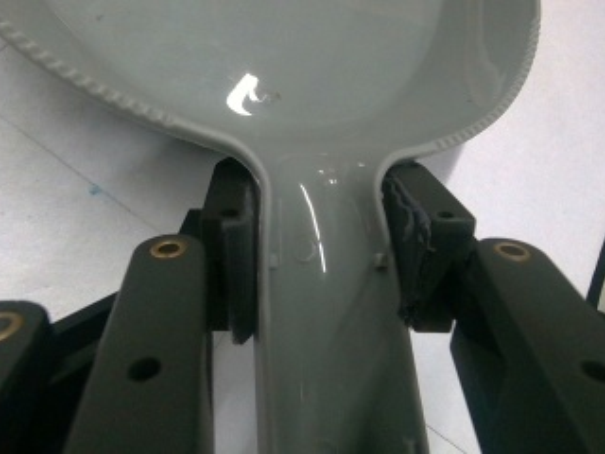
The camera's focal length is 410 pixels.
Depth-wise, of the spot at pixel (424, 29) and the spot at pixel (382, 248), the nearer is the spot at pixel (382, 248).
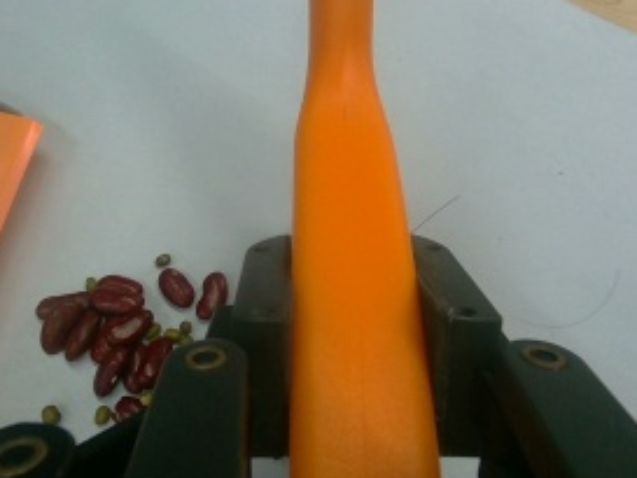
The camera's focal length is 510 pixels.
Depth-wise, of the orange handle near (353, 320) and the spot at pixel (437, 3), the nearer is the orange handle near (353, 320).
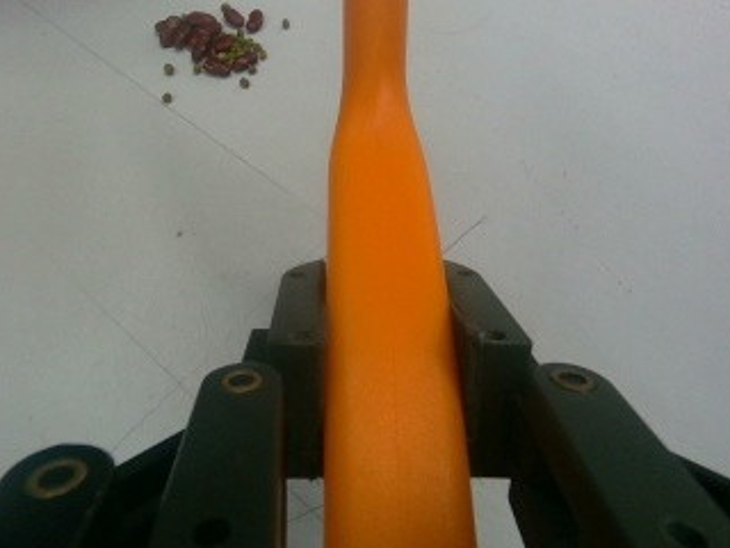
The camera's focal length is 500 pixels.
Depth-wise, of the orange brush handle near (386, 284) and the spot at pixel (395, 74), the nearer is the orange brush handle near (386, 284).
